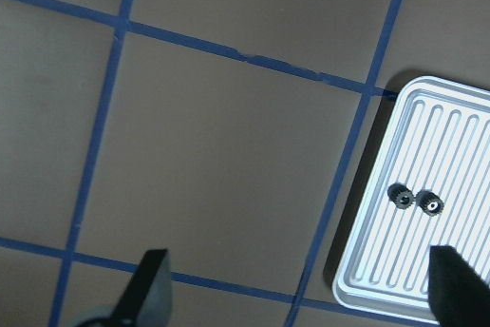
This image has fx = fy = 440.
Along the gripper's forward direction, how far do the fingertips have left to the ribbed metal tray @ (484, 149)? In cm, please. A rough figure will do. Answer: roughly 29 cm
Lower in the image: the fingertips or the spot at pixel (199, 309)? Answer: the spot at pixel (199, 309)
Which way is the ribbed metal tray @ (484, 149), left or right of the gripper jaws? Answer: right
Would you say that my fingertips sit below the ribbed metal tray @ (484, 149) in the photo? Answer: yes
